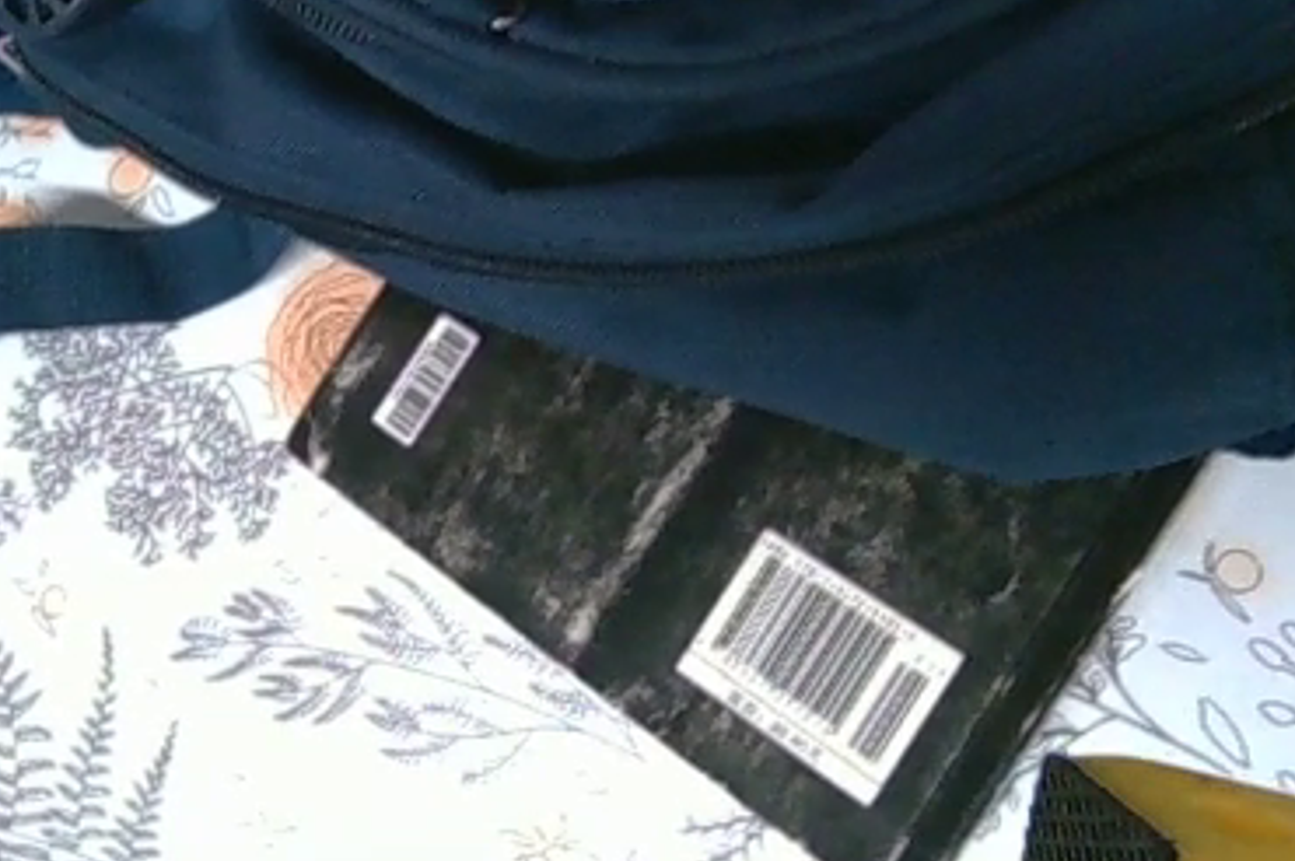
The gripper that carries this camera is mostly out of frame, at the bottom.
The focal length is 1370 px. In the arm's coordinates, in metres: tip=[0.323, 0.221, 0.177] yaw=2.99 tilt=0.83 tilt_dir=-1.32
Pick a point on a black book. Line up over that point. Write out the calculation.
Black book: pixel (764, 593)
Where the gripper would land: (866, 775)
Gap right in the picture ≈ -0.014 m
Gap up in the picture ≈ 0.030 m
Picture right, in the arm's axes = (cos(yaw), sin(yaw)) = (cos(2.99), sin(2.99)) = (-0.989, 0.151)
Picture up, in the arm's axes = (-sin(yaw), cos(yaw)) = (-0.151, -0.989)
Move = gap right × picture right + gap up × picture up = -0.014 × (-0.989, 0.151) + 0.030 × (-0.151, -0.989) = (0.009, -0.032) m
Goal = tip + move = (0.323, 0.221) + (0.009, -0.032) = (0.332, 0.189) m
Distance to move = √(0.009² + (-0.032)²) = 0.033 m
Lined up already (within 0.02 m)? 0.033 ≥ 0.02, so no
